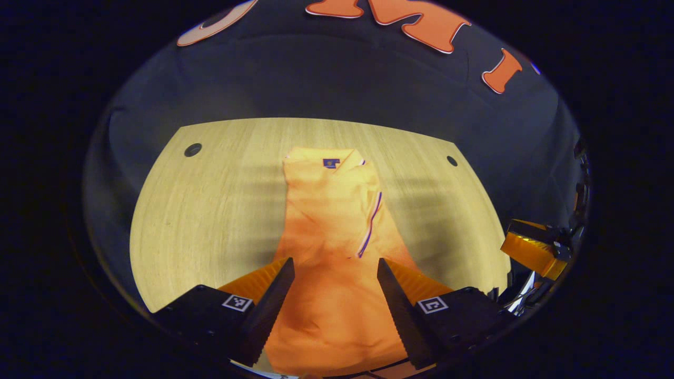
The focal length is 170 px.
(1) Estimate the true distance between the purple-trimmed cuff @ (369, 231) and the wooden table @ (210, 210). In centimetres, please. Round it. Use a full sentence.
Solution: The vector from the purple-trimmed cuff @ (369, 231) to the wooden table @ (210, 210) has a length of 31 centimetres.
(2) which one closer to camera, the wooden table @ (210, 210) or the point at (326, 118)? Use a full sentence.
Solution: Between the wooden table @ (210, 210) and the point at (326, 118), the one that comes first in depth is the wooden table @ (210, 210).
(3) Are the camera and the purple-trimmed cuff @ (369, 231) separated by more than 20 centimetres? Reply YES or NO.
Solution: YES
